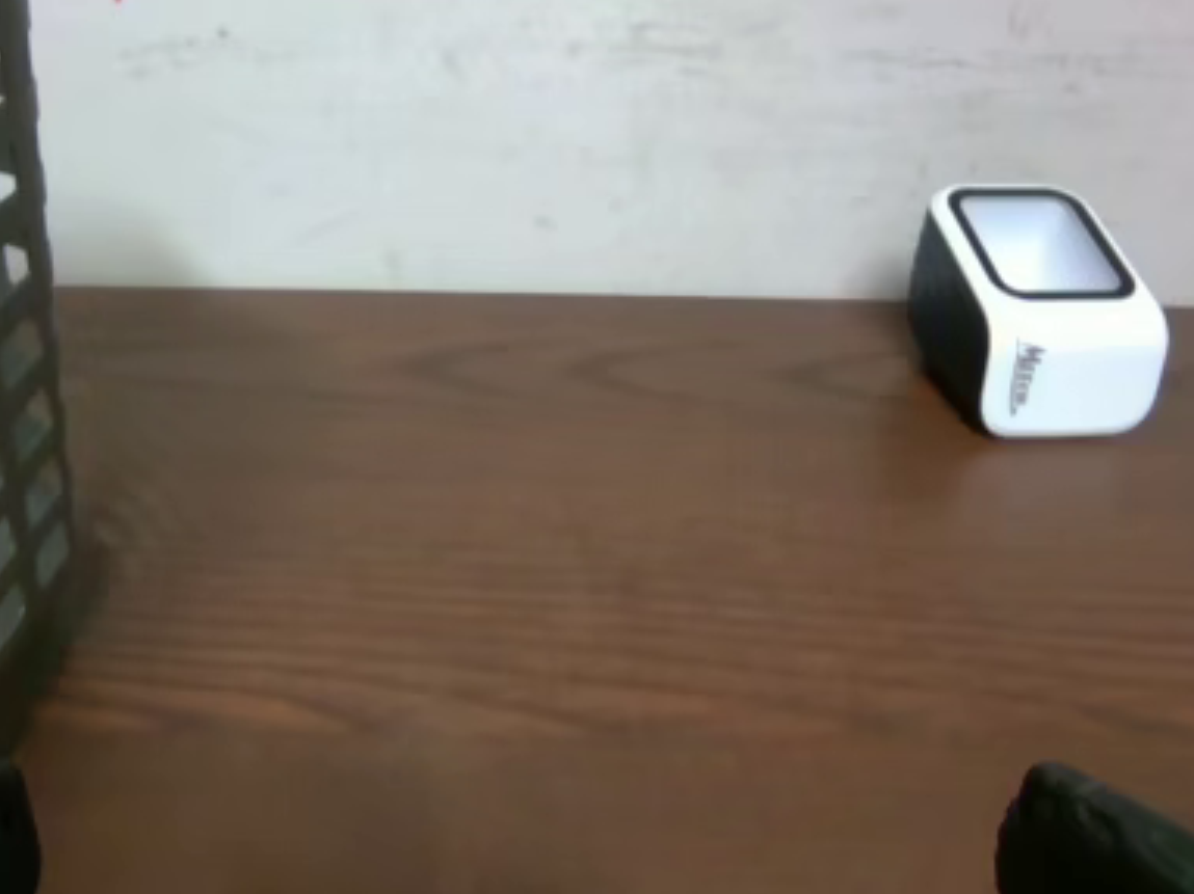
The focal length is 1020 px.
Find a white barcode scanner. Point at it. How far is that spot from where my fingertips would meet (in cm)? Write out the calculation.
Where the fingertips would meet: at (504, 818), depth ≈ 9.5 cm
White barcode scanner: at (1039, 322), depth ≈ 45.1 cm
Forward = object depth − fingertip depth = 45.1 − 9.5 = 35.6 cm
Right of the fingertips ≈ 23.5 cm
Down from the fingertips ≈ -9.6 cm
Distance = √(forward² + right² + down²) = √(35.6² + 23.5² + (-9.6)²) = 43.7 cm
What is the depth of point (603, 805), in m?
0.297
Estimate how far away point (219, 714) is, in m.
0.323
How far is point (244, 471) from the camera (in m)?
0.439
